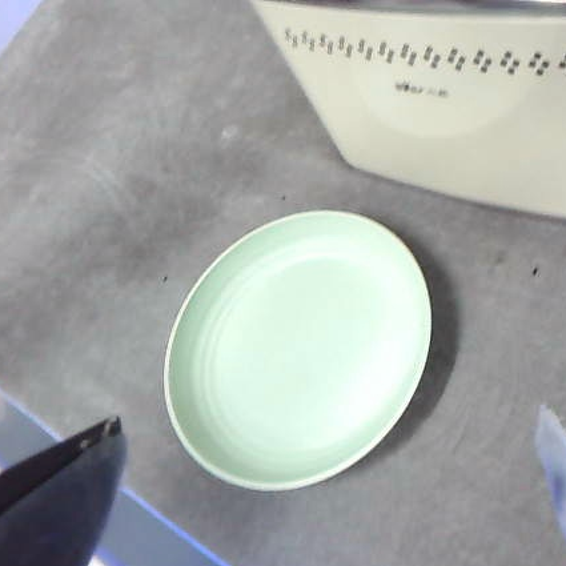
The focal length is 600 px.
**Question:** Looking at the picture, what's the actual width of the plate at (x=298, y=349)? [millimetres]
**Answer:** about 199 millimetres

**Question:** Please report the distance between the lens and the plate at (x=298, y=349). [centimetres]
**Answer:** about 42.4 centimetres

